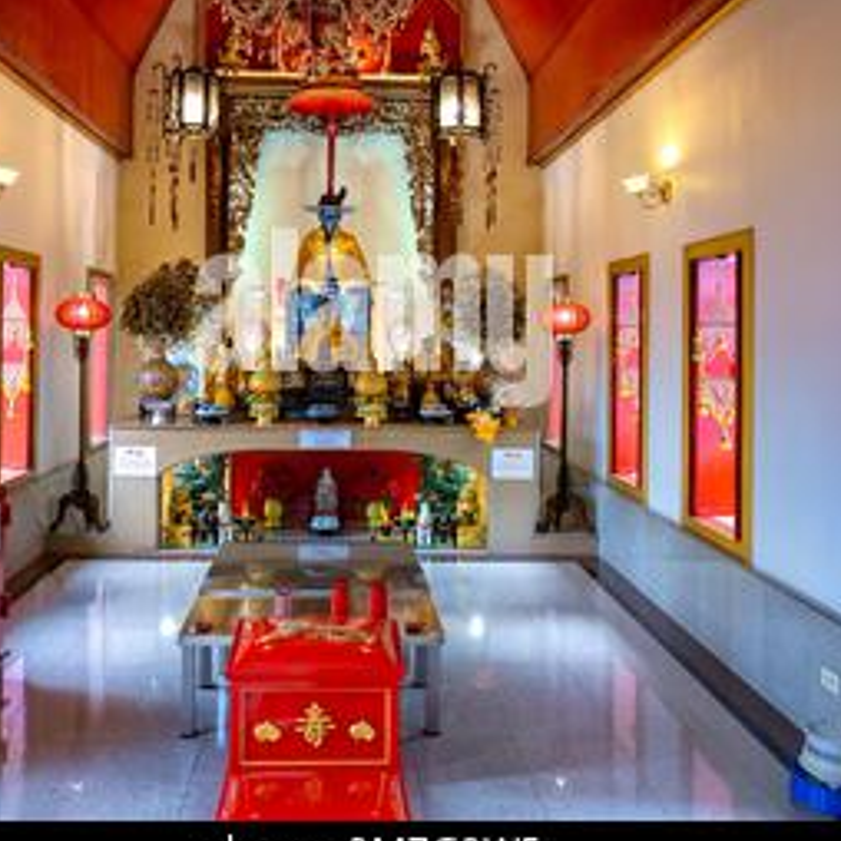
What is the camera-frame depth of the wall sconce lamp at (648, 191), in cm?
652.3
